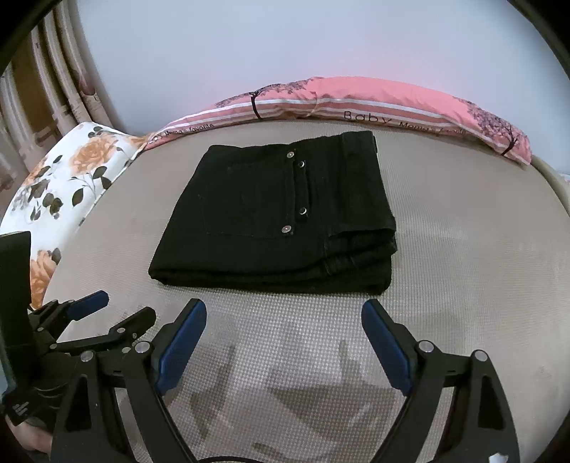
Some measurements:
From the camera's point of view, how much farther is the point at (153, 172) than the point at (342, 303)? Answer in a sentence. The depth offset of the point at (153, 172) relative to the point at (342, 303) is 228 mm.
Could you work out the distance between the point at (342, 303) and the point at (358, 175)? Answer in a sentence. The vector from the point at (342, 303) to the point at (358, 175) has a length of 127 mm.
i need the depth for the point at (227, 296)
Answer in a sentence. The point at (227, 296) is at a depth of 213 mm.
